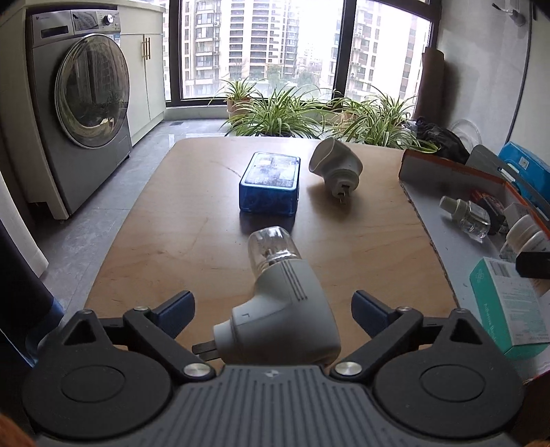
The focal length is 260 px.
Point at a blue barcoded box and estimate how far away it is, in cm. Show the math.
Position in the image: (270, 182)
Endpoints: (240, 181), (298, 185)
Span in the image = √((298 − 240)² + (185 − 181)²) = 58 px
Actual span ≈ 5.8 cm
Depth = focal length × actual span / span in the image = 260 × 5.8 / 58 = 26.0 cm
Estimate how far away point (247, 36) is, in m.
1.384
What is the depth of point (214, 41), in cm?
139.4
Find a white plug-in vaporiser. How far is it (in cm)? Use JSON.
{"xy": [335, 162], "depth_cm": 27.8}
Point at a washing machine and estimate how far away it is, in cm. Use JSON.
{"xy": [79, 81], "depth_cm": 61.0}
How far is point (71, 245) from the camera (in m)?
0.701
